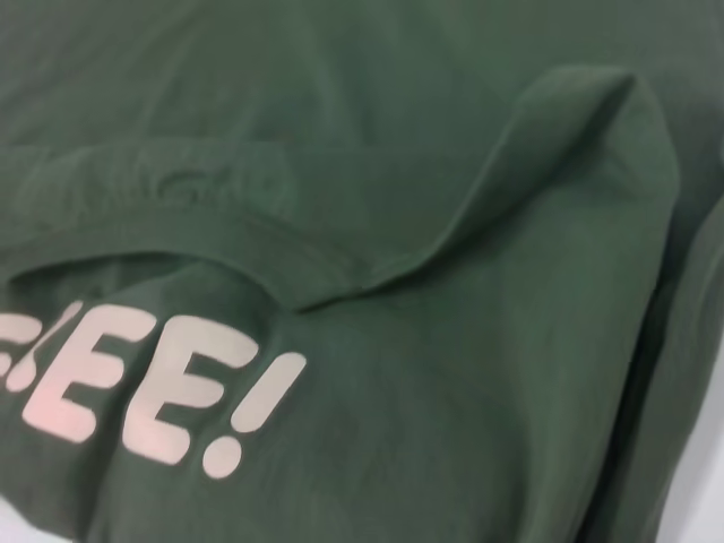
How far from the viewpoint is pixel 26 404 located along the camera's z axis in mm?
284

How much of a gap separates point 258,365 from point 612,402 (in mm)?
127

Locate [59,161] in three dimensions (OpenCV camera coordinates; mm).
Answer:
(-167, -61, 374)

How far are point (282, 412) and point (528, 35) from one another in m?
0.204

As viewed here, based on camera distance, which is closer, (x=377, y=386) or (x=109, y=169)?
(x=377, y=386)

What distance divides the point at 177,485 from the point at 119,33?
11.92 inches

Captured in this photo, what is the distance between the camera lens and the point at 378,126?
314mm

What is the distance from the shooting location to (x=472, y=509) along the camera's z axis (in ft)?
0.684

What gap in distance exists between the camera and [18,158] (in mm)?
387

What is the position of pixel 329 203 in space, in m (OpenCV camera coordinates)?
(-0.017, -0.031, 0.298)

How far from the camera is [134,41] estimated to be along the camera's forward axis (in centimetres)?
41.8

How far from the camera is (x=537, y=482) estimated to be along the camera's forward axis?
208 millimetres

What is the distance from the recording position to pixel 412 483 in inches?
8.60

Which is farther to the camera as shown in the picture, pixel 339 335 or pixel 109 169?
pixel 109 169

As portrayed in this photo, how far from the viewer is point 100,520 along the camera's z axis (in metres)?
0.250

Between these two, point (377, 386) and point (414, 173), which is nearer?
point (377, 386)

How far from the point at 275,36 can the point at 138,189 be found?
0.374ft
